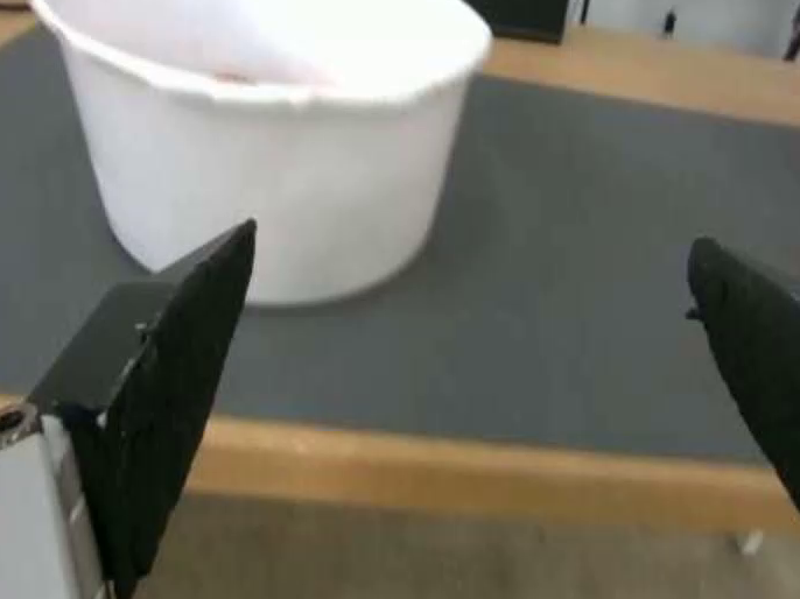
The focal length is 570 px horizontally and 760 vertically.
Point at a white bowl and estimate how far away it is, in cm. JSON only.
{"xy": [328, 150], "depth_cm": 23.8}
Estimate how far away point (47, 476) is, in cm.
7.0
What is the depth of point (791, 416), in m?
0.095
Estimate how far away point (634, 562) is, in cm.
112.3
